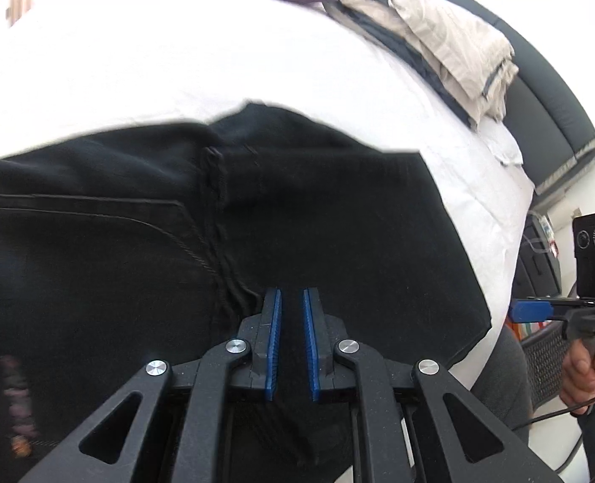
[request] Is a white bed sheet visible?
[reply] Yes
